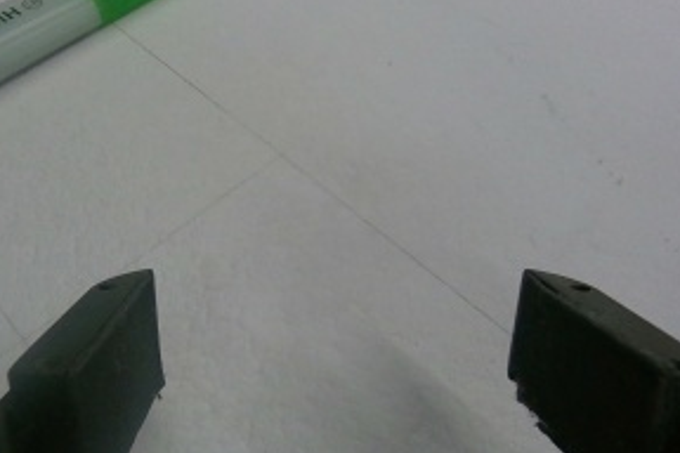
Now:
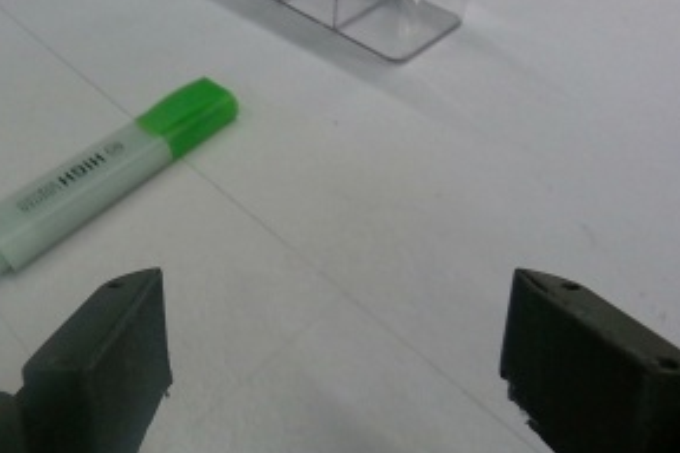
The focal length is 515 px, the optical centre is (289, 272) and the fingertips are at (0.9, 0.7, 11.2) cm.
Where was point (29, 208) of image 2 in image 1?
out of view
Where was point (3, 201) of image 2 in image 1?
out of view
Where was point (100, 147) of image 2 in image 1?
[16, 1]
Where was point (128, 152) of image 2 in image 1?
[48, 7]
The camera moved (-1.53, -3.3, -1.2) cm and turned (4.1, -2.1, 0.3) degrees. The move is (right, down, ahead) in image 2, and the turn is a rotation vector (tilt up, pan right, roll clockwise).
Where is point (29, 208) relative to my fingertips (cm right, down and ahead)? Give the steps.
Match in image 1: out of view, so can't triangulate
Depth by eye ≈ 18.4 cm
Right of the camera = (x − centre x) × depth ÷ focal length = (29 − 289) × 18.4 ÷ 515 = -9.3 cm
Down from the camera = (y − centre y) × depth ÷ focal length = (208 − 272) × 18.4 ÷ 515 = -2.3 cm
From the fingertips = (right, down, depth) − fingertips = (-9.3, -2.3, 18.4) − (0.9, 0.7, 11.2) = (-10.2, -3.0, 7.2) cm
Between the fingers? no
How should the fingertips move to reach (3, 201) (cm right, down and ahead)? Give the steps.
Match in image 1: out of view, so can't triangulate
Depth by eye ≈ 18.5 cm
Right of the camera = (x − centre x) × depth ÷ focal length = (3 − 289) × 18.5 ÷ 515 = -10.3 cm
Down from the camera = (y − centre y) × depth ÷ focal length = (201 − 272) × 18.5 ÷ 515 = -2.6 cm
From the fingertips = (right, down, depth) − fingertips = (-10.3, -2.6, 18.5) − (0.9, 0.7, 11.2) = (-11.2, -3.3, 7.3) cm
Between the fingers? no
